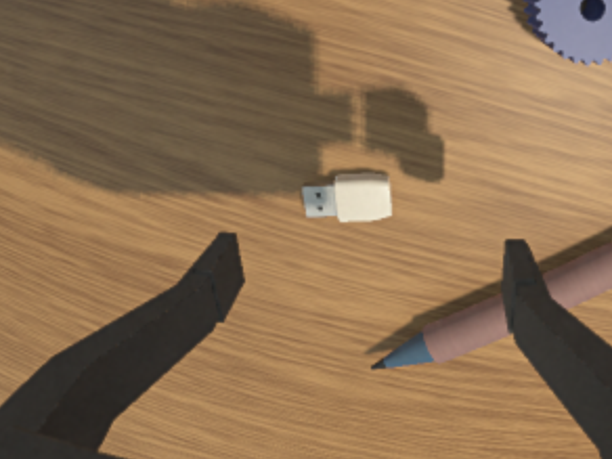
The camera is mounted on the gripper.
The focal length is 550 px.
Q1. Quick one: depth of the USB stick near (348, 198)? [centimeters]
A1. 18.9

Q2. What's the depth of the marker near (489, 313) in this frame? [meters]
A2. 0.198

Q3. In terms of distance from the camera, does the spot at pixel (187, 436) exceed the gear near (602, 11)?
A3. yes

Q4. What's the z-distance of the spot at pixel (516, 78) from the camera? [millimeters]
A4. 166

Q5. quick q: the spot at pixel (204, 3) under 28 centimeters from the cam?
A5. yes

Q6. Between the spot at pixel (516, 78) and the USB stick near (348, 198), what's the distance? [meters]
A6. 0.071

